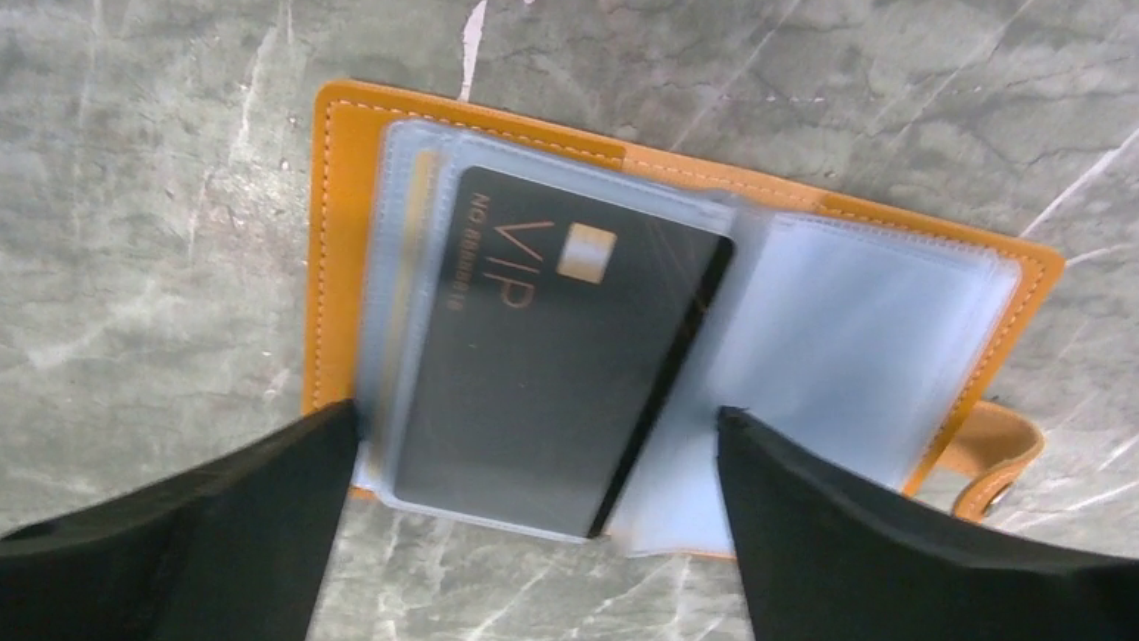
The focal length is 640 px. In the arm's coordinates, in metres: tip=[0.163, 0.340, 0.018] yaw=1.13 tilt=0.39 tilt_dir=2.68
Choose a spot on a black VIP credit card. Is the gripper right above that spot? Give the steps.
Black VIP credit card: at (578, 282)
Spot straight below the gripper: (532, 417)
Gap right in the image ~ 0.011 m
Gap up in the image ~ 0.035 m
Image right, in the arm's axes = (cos(yaw), sin(yaw)) = (cos(1.13), sin(1.13)) = (0.427, 0.904)
Image up, in the arm's axes = (-sin(yaw), cos(yaw)) = (-0.904, 0.427)
Move = gap right * image right + gap up * image up = 0.011 * (0.427, 0.904) + 0.035 * (-0.904, 0.427) = (-0.027, 0.025) m
Target = tip + move = (0.163, 0.340) + (-0.027, 0.025) = (0.136, 0.365) m
Distance to move = sqrt((-0.027)**2 + 0.025**2) = 0.037 m
Lined up (within 0.02 m)? 0.037 >= 0.02, so no
